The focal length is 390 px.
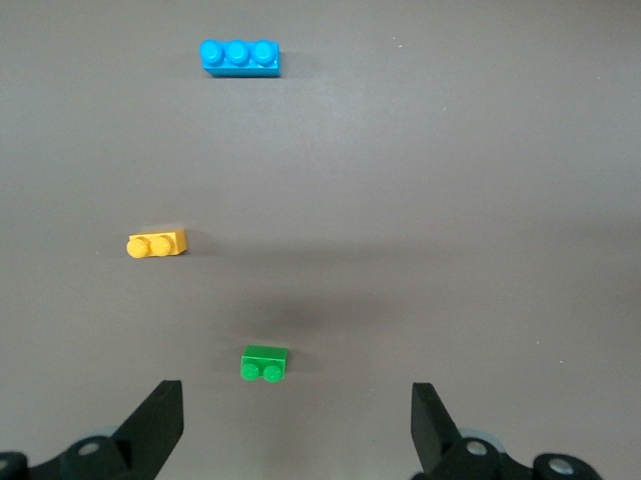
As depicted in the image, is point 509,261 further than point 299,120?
Yes

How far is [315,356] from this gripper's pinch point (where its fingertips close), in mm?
450

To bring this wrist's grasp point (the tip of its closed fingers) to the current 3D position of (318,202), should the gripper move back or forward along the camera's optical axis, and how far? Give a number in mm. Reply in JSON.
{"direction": "forward", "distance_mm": 391}

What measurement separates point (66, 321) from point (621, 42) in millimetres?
884

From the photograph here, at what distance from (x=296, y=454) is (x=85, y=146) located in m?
0.569

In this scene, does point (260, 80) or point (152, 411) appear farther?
point (260, 80)

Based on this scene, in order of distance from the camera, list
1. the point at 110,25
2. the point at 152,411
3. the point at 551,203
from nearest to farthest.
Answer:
the point at 152,411 → the point at 110,25 → the point at 551,203

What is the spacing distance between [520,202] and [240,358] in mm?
478

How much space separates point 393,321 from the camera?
592 mm

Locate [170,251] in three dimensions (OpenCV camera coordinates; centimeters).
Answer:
(-20.6, 1.0, 52.3)

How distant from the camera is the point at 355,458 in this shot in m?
0.638

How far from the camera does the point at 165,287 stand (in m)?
0.575

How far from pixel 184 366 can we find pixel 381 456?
0.352 meters

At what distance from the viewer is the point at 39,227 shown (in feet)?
1.817

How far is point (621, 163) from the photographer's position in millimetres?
552

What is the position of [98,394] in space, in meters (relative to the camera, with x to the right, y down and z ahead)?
(-0.355, 0.237, 0.607)

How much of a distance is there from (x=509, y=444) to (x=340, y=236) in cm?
45.2

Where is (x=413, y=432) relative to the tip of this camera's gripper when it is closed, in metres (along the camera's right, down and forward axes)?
(0.059, 0.039, 0.044)

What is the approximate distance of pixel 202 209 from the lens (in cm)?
55.3

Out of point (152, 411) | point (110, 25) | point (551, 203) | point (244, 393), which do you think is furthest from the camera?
point (244, 393)

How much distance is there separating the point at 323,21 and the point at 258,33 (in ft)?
0.283

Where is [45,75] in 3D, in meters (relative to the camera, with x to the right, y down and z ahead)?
(-0.372, -0.226, 0.514)

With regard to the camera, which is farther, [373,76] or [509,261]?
[509,261]

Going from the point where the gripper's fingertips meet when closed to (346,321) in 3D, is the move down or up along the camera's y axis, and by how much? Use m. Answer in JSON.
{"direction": "down", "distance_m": 0.055}

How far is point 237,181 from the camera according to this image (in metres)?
0.547

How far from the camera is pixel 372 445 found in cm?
63.4

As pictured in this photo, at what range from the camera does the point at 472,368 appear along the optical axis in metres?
0.610
